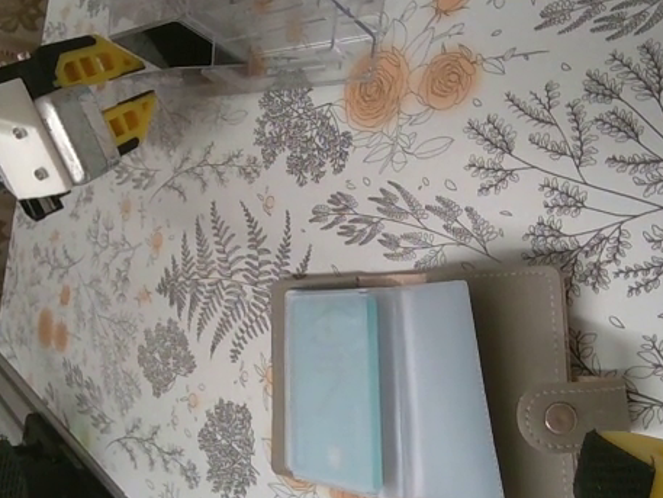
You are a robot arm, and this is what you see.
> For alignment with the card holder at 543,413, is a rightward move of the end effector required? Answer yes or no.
yes
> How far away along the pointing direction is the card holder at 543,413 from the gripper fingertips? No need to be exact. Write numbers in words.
seventy-one millimetres
